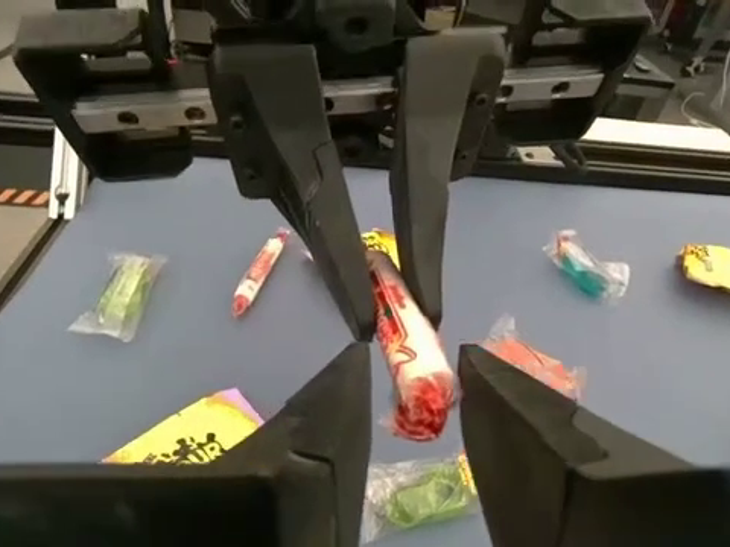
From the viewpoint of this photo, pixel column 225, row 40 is 13.9 centimetres away.
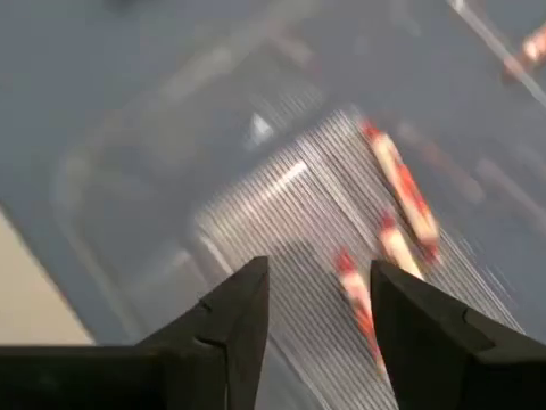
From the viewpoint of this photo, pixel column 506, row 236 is 21.2 centimetres away.
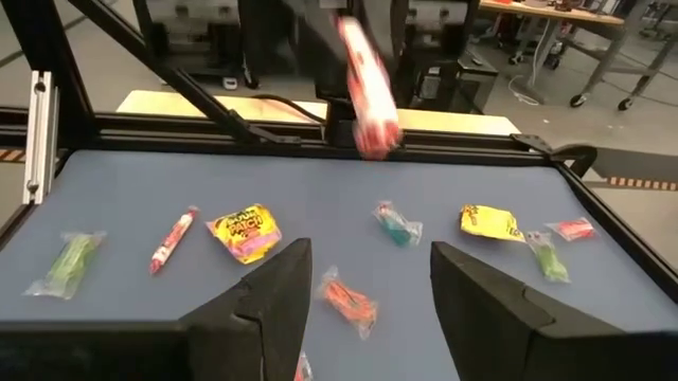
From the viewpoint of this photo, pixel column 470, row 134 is 60.2 centimetres away.
